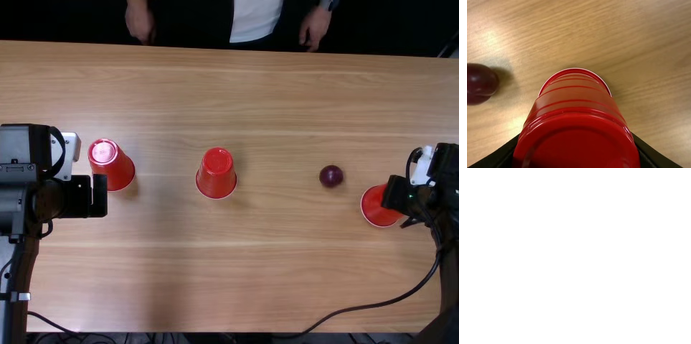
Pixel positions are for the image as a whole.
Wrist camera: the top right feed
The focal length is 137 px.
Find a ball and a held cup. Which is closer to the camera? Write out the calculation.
Ball: at (480, 84), depth ≈ 15.5 cm
Held cup: at (576, 130), depth ≈ 6.0 cm
Compare the depths: 6.0 < 15.5
Closer: held cup
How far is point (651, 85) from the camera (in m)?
0.183
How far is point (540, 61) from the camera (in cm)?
18.7
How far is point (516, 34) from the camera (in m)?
0.186
